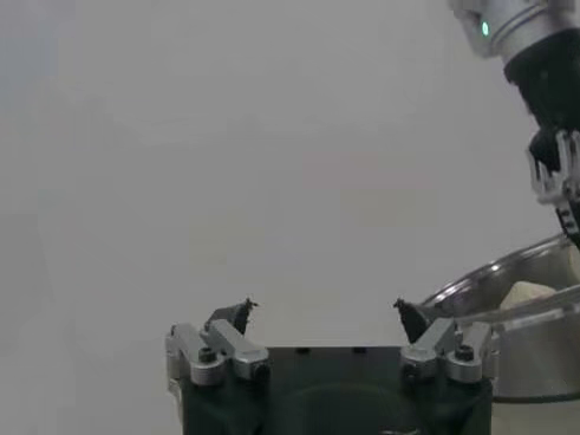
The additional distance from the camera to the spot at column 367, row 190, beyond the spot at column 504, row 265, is 0.202 m.
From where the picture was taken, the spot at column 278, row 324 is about 0.666 m away.
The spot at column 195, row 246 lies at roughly 0.669 m from the camera.
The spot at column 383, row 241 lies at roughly 0.686 m from the camera.
